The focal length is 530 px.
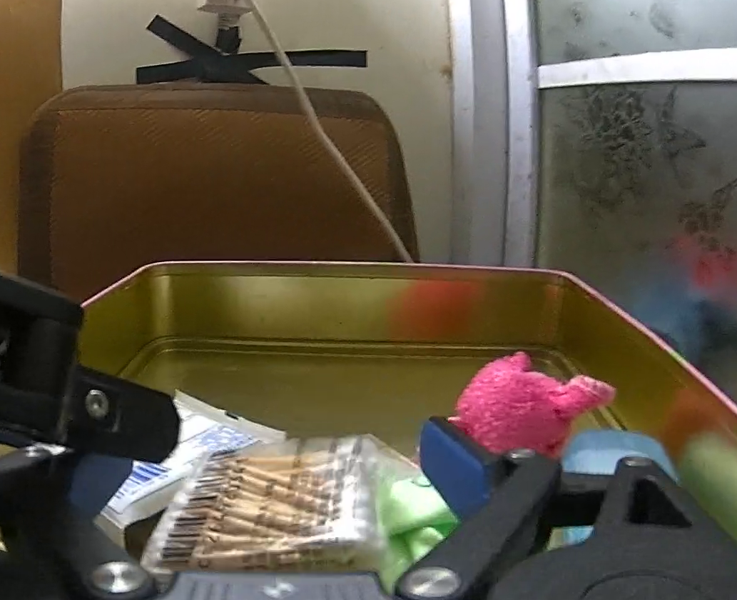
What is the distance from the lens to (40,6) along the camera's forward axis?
15.04 inches

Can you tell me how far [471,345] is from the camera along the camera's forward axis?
0.379 m

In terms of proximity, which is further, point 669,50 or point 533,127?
point 533,127

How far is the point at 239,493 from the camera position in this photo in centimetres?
15.6

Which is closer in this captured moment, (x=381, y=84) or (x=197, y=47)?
(x=197, y=47)

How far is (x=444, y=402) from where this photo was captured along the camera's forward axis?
0.329 meters

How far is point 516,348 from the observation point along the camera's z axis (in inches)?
14.82

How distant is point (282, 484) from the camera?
159 millimetres

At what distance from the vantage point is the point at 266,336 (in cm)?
37.7

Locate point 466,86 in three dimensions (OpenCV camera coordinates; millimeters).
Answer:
(112, -226, 536)

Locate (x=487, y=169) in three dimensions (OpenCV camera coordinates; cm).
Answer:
(13.1, -13.8, 55.4)

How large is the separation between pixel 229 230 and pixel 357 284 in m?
0.151

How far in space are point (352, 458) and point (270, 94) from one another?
1.304ft

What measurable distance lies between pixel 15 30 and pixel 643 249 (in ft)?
1.975

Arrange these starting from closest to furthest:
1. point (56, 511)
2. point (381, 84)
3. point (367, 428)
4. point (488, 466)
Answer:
point (56, 511)
point (488, 466)
point (367, 428)
point (381, 84)

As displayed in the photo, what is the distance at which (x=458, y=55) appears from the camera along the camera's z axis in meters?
0.534

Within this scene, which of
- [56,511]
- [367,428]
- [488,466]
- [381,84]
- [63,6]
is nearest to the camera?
[56,511]

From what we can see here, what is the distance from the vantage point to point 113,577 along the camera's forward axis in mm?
53

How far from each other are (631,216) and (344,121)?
27.3 cm

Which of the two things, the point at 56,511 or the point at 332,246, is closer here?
the point at 56,511

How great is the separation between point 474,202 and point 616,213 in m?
0.173

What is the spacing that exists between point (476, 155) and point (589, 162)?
0.443 ft

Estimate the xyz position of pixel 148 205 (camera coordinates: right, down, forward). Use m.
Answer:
(-0.191, -0.084, 0.434)
